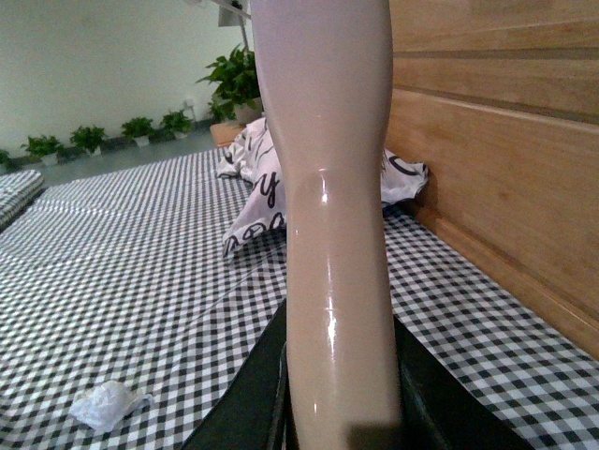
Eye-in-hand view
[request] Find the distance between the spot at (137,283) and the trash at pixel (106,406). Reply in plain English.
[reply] Approximately 31.2 cm.
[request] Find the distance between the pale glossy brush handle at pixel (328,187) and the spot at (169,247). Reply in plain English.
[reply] Approximately 80.2 cm.
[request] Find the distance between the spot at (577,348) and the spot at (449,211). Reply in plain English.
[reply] Approximately 28.2 cm.
